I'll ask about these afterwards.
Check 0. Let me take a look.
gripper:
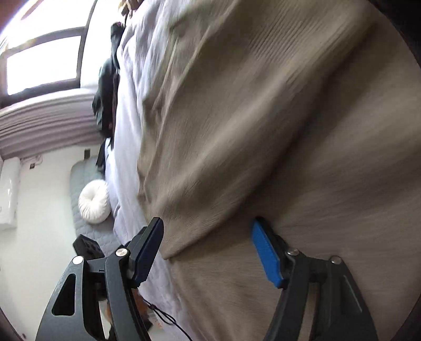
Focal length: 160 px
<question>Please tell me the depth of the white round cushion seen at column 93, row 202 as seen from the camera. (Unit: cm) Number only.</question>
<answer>104.2</answer>
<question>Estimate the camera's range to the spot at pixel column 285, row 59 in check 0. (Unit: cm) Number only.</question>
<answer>5.6</answer>
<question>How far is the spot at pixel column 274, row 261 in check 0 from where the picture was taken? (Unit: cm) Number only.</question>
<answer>6.9</answer>
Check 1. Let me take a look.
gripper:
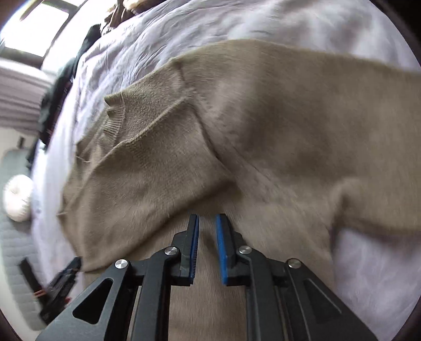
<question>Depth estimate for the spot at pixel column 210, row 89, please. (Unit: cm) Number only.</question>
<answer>12.4</answer>
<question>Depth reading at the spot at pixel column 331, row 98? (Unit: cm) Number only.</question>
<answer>9.0</answer>
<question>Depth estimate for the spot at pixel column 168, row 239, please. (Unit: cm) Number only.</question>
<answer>12.4</answer>
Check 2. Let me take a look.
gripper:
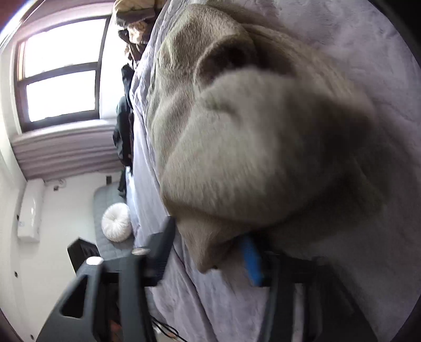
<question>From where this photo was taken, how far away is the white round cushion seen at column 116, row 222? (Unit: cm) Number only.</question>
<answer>118.3</answer>
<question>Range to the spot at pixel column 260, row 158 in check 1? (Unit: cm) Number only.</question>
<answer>11.1</answer>
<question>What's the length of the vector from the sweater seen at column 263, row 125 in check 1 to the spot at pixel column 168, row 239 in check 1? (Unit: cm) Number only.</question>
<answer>11.7</answer>
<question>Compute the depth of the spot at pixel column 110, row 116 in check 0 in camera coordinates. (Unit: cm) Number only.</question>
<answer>52.7</answer>
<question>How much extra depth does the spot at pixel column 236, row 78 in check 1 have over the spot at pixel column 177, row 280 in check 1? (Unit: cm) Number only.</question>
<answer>5.0</answer>
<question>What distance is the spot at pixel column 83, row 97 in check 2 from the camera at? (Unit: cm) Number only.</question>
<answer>122.1</answer>
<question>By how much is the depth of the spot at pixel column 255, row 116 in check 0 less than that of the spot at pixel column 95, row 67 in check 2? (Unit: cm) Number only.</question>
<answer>96.4</answer>
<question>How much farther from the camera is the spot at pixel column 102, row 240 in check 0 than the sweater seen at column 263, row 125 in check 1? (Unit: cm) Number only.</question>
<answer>90.5</answer>
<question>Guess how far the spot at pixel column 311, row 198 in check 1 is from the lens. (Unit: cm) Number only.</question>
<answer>9.5</answer>
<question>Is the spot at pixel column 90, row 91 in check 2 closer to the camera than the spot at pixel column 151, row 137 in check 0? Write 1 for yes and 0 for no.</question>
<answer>0</answer>
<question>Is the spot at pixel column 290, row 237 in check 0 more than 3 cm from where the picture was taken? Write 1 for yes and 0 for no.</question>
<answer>1</answer>
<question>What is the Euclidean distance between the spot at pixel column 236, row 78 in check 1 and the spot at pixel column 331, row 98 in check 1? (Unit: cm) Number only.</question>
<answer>7.7</answer>
